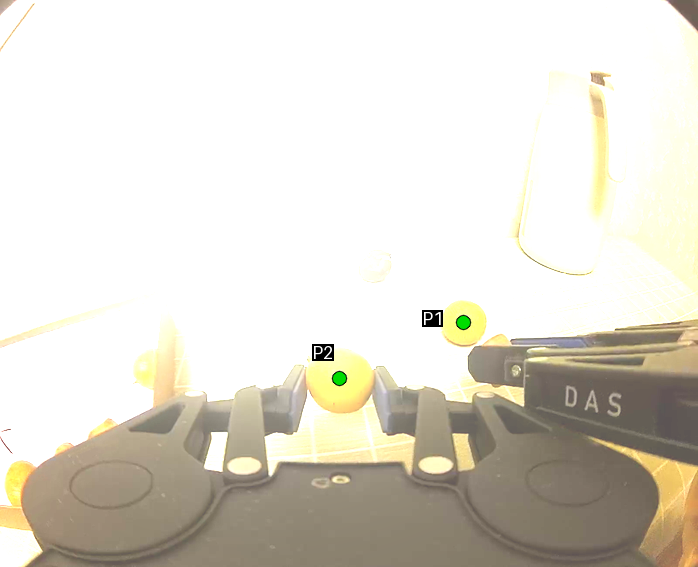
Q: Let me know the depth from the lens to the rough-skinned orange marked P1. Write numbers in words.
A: Twenty-five centimetres
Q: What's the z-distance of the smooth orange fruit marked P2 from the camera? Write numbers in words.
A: Fourteen centimetres
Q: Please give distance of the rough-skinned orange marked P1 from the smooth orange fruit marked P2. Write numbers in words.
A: Fifteen centimetres
